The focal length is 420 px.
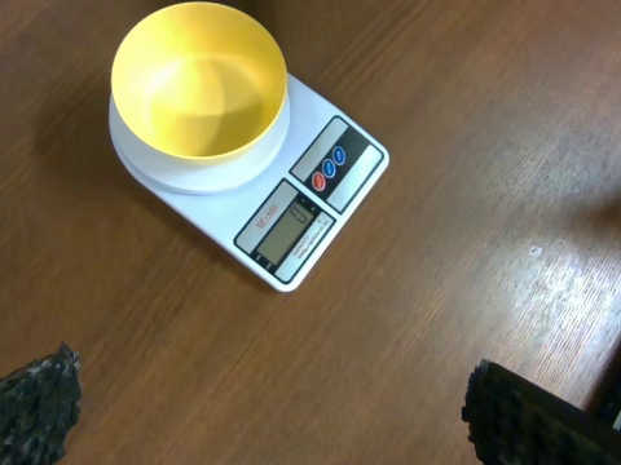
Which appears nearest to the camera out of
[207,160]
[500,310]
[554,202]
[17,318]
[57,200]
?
[207,160]

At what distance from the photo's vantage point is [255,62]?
322mm

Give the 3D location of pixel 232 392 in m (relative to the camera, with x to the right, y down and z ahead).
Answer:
(-0.061, 0.124, 0.321)

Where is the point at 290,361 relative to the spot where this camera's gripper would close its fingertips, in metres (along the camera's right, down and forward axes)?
(-0.008, 0.068, 0.238)

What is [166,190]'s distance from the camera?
32.4 centimetres

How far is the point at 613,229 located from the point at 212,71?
0.383 metres

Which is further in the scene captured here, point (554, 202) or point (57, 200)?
point (554, 202)

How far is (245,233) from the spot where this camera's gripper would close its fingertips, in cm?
23.9

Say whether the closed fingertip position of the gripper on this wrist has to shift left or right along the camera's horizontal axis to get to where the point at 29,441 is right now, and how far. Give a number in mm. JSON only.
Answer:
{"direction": "left", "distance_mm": 45}

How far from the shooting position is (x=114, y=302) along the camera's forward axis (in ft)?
1.056

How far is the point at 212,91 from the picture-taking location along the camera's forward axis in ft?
1.079

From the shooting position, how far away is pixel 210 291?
0.335 meters

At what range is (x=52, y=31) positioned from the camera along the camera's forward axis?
365 millimetres

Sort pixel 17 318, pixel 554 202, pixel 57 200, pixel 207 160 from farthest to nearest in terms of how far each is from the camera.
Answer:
pixel 554 202 → pixel 57 200 → pixel 17 318 → pixel 207 160

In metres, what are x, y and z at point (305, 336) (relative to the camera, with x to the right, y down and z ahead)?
(-0.004, 0.084, 0.339)

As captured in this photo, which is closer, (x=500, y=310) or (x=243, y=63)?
(x=243, y=63)

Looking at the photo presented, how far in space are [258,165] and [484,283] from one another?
0.713ft

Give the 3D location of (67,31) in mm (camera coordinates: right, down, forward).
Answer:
(-222, -184, 367)

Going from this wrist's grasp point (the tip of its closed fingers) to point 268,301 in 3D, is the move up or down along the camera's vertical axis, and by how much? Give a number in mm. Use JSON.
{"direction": "down", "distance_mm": 22}

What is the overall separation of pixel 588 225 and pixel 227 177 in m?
0.328

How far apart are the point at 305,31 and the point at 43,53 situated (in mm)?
241

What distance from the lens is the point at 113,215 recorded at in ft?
1.105

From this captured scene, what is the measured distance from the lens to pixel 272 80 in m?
0.311

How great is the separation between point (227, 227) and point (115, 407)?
0.160 meters

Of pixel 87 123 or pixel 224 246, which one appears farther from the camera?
pixel 87 123

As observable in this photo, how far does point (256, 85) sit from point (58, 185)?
184 mm

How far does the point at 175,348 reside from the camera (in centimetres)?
32.1
